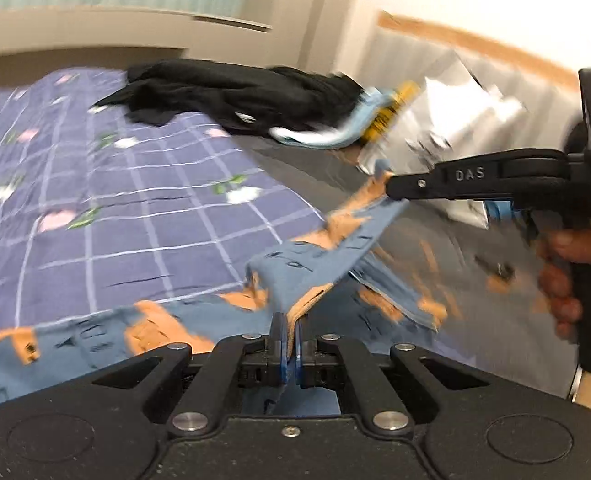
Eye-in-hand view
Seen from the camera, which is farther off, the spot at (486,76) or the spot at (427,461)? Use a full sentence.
From the camera's viewpoint, the farther of the spot at (486,76) and the spot at (427,461) is the spot at (486,76).
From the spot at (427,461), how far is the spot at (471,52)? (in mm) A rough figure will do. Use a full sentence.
From the spot at (427,461) to the spot at (471,52) it is 1567mm.
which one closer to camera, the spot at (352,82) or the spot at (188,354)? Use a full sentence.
Between the spot at (352,82) and the spot at (188,354), the lens is nearest to the spot at (188,354).
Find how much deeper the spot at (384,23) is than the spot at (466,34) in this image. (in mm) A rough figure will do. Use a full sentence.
From the camera, the spot at (384,23) is more distant than the spot at (466,34) by 311mm.
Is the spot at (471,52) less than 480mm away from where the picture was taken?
no
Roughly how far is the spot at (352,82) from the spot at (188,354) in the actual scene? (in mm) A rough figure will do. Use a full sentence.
A string stretched from the spot at (352,82) to the spot at (188,354) would measure 1003mm.
